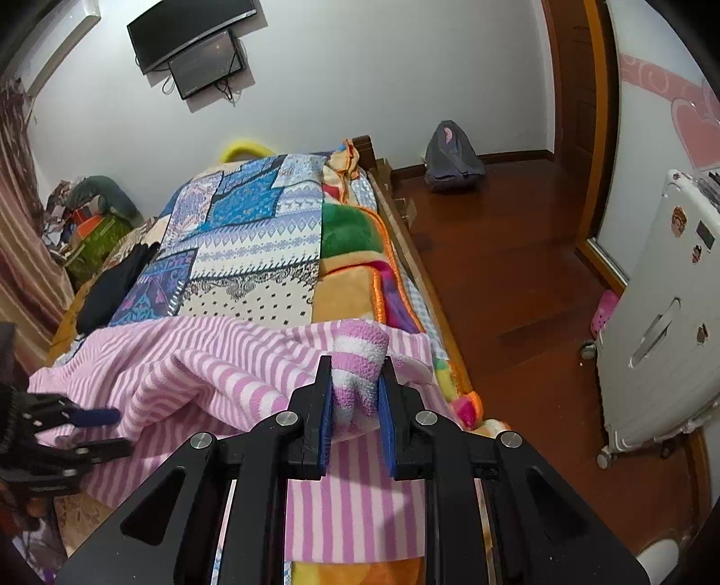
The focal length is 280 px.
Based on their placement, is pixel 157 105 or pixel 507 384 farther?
pixel 157 105

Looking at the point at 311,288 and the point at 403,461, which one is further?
the point at 311,288

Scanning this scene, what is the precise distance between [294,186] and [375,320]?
362 mm

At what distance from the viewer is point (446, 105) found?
4.215ft

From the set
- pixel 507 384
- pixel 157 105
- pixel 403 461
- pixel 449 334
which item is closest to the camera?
pixel 403 461

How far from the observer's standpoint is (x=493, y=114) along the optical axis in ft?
4.30

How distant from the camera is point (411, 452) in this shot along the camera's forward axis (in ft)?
0.23

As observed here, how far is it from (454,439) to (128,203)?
2.11m

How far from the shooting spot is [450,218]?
1.23 meters

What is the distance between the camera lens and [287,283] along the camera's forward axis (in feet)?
1.23

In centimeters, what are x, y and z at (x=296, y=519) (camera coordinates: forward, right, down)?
(15.6, -4.0, 16.2)

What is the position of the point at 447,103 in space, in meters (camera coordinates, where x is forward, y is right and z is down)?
(1.279, 0.570, -1.164)

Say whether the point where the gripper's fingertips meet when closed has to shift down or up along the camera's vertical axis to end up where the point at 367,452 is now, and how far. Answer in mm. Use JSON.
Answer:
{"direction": "down", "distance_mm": 75}

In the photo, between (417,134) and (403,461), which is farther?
(417,134)

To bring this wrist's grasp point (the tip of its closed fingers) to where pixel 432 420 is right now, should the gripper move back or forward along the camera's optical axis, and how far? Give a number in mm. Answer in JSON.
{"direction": "back", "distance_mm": 52}

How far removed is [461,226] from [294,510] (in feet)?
4.11

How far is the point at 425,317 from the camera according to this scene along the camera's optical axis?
0.43 meters

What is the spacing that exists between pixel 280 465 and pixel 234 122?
1704 millimetres

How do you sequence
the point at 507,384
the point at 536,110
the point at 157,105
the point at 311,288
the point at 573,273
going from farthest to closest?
the point at 536,110, the point at 157,105, the point at 573,273, the point at 507,384, the point at 311,288

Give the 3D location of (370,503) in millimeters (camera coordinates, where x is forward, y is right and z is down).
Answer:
(158, 14, 144)

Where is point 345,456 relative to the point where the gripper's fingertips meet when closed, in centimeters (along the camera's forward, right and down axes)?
(5.2, -0.5, 7.8)

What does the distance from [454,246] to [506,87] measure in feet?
4.06

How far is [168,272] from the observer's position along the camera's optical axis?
429mm

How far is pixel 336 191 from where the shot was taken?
585 millimetres

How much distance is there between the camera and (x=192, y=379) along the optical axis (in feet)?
0.56

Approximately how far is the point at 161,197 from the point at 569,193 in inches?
100.75

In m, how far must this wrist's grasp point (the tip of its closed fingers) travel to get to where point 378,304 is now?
0.20
